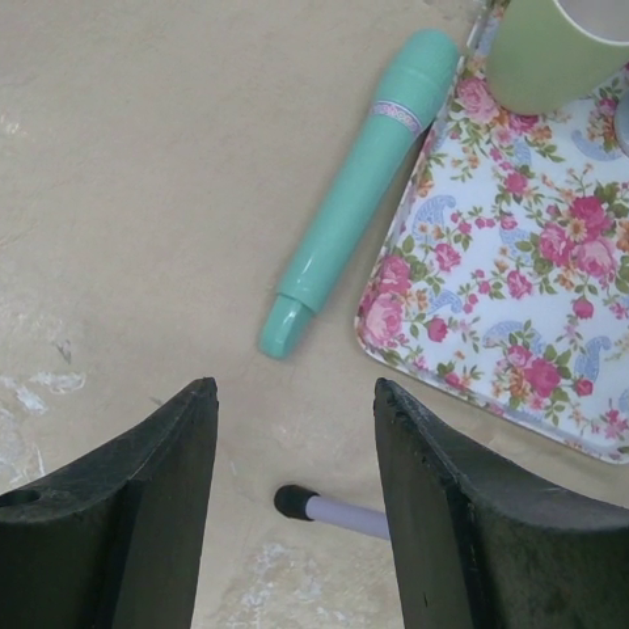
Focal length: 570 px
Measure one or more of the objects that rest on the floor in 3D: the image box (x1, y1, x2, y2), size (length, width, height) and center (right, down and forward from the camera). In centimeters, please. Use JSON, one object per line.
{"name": "teal microphone", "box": [259, 30, 459, 359], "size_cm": [23.0, 3.9, 4.2], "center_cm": [2.6, -7.6, 36.6]}

